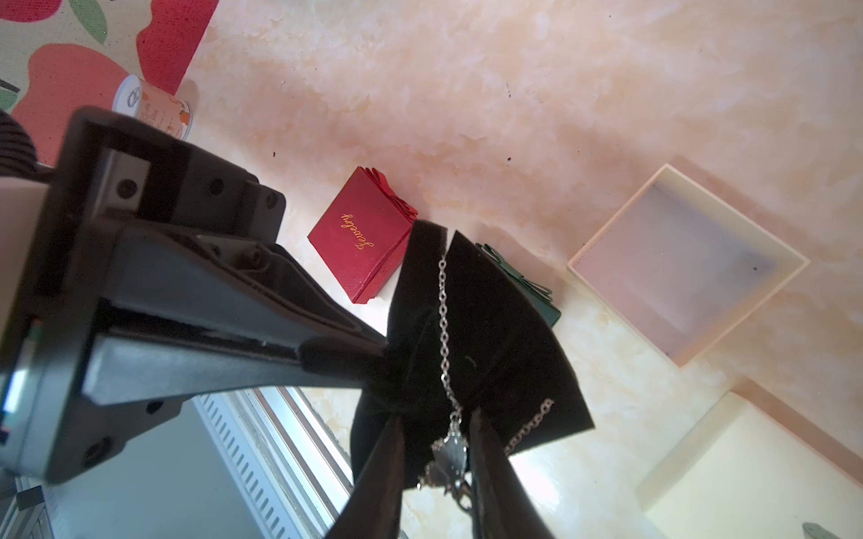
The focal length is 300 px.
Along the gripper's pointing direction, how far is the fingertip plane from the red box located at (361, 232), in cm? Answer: Looks like 18.7 centimetres.
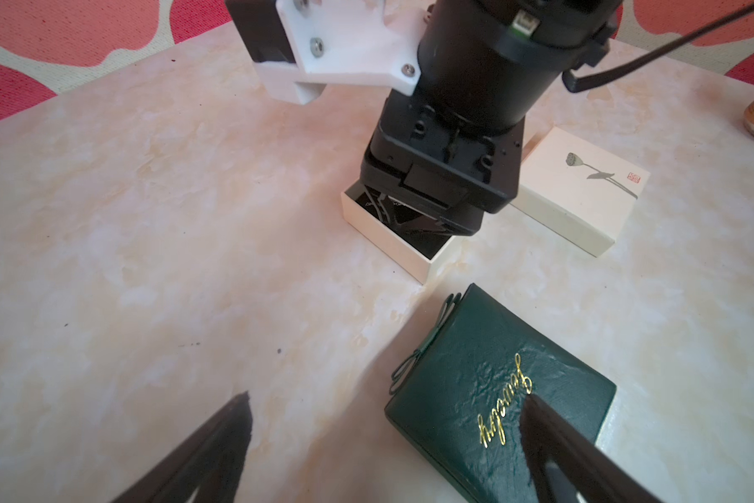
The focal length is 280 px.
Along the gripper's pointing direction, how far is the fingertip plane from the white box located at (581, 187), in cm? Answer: Looks like 15.8 centimetres.
